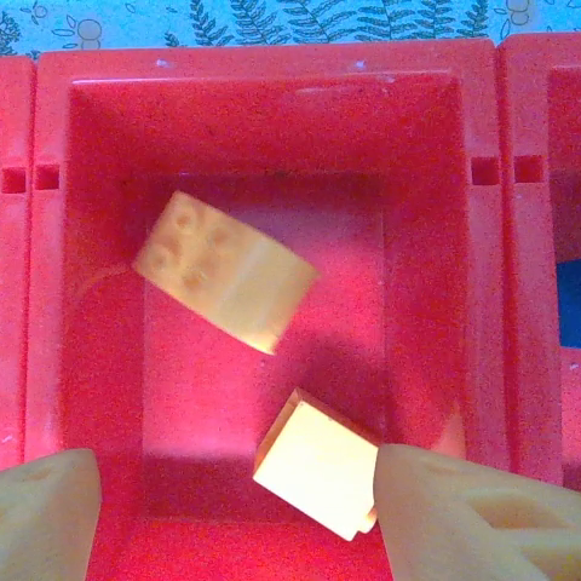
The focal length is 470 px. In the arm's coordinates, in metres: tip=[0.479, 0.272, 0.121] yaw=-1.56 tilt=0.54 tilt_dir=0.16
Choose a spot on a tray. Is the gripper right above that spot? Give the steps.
Tray: at (265, 63)
Where the gripper would land: (255, 402)
Offset right in the picture ≈ 0.008 m
Offset up in the picture ≈ 0.096 m
Picture right, in the arm's axes = (cos(yaw), sin(yaw)) = (cos(-1.56), sin(-1.56)) = (0.011, -1.000)
Picture up, in the arm's axes = (-sin(yaw), cos(yaw)) = (1.000, 0.011)
Move = offset right * picture right + offset up * picture up = 0.008 * (0.011, -1.000) + 0.096 * (1.000, 0.011) = (0.096, -0.007) m
New position = tip + move = (0.479, 0.272) + (0.096, -0.007) = (0.575, 0.265) m
Length of the move = sqrt(0.096^2 + (-0.007)^2) = 0.096 m
Lined up (within 0.02 m)? 0.096 >= 0.02, so no
